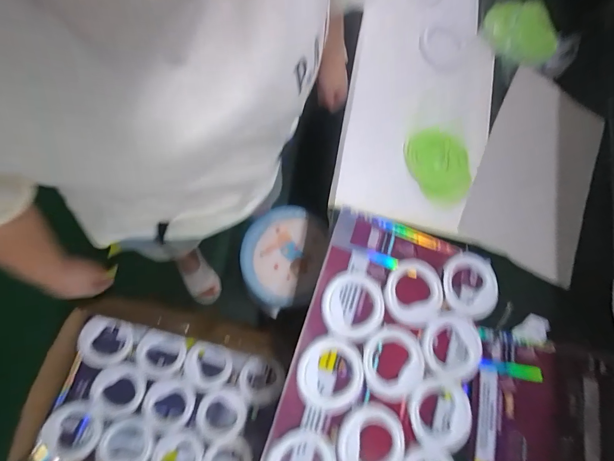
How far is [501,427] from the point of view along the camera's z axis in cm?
68.6

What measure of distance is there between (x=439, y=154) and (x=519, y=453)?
26.54 inches

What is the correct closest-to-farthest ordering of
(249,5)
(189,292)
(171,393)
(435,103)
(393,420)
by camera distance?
(249,5)
(393,420)
(435,103)
(171,393)
(189,292)

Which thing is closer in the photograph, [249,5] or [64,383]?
[249,5]

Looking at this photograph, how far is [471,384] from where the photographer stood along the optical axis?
69.5cm

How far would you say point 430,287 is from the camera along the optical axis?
71.3 cm

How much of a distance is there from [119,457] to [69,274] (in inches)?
25.98

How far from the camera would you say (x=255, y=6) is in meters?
0.228

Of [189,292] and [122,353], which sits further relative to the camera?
[189,292]

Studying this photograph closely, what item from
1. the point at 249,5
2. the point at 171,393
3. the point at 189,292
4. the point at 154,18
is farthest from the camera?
the point at 189,292

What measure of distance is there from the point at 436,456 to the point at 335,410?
8.79 inches

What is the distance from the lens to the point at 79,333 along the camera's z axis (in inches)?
33.79

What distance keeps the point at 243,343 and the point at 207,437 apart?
26.6cm

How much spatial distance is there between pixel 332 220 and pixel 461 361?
41.1cm

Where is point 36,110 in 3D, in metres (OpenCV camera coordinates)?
(-0.168, -0.075, 0.200)

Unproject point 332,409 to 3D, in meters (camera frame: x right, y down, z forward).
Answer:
(0.050, 0.348, 0.626)

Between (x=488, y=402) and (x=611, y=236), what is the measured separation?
57.4 cm

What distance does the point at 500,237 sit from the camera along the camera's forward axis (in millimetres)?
968

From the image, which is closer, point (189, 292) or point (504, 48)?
point (504, 48)

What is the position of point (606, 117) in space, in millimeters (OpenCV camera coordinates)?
(893, -336, 955)

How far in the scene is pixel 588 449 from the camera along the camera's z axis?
0.721 m

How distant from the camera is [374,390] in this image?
0.641 metres

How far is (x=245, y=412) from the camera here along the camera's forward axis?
0.919 meters
